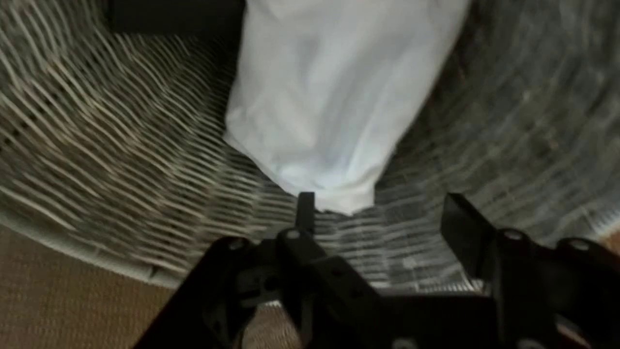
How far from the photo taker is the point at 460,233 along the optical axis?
146mm

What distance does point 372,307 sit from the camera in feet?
0.265

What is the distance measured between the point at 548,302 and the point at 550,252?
0.044m

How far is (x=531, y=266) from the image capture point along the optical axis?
0.322ft

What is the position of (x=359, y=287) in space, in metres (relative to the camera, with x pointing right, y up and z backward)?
(0.012, -0.028, -0.090)

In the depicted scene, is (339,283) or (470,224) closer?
(339,283)

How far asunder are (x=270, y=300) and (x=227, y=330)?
24 millimetres

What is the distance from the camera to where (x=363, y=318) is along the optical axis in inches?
3.02

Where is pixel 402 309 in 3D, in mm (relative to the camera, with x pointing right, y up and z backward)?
(22, -33, -87)

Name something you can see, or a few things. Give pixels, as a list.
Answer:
- woven basket (141, 145)
- white towel (334, 92)

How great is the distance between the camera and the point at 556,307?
0.116 meters

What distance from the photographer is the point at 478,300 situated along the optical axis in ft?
0.309

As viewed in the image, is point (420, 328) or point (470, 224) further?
point (470, 224)

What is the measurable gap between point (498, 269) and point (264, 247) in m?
0.072

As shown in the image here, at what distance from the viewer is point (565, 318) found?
11.5cm

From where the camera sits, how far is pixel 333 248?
236 mm

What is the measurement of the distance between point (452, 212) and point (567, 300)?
52 mm
